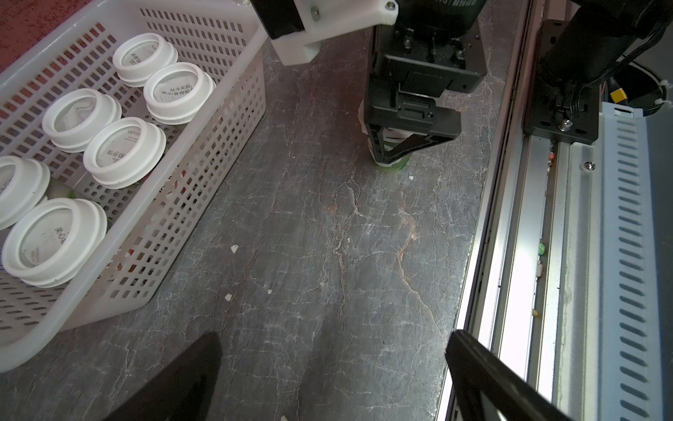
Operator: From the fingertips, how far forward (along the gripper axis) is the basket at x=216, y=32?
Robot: About 29.2 cm.
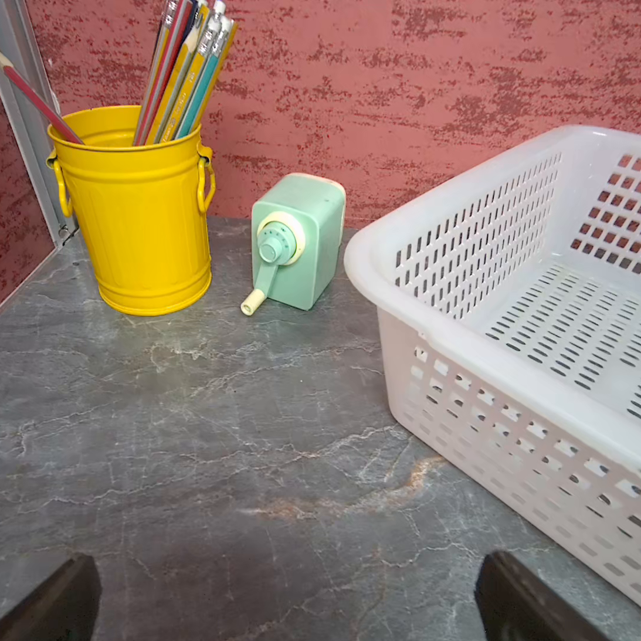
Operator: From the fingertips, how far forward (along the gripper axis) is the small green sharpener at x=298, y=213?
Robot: About 21.7 cm.
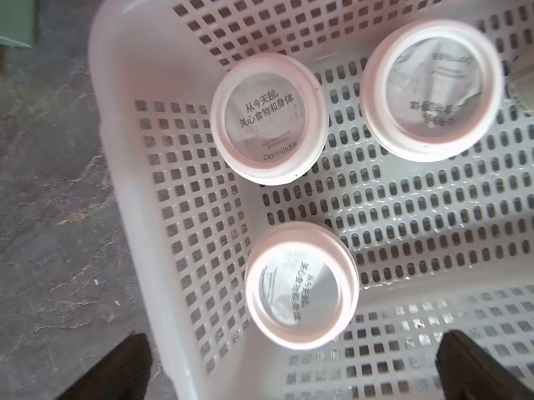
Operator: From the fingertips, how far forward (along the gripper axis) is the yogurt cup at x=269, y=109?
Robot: About 11.7 cm.
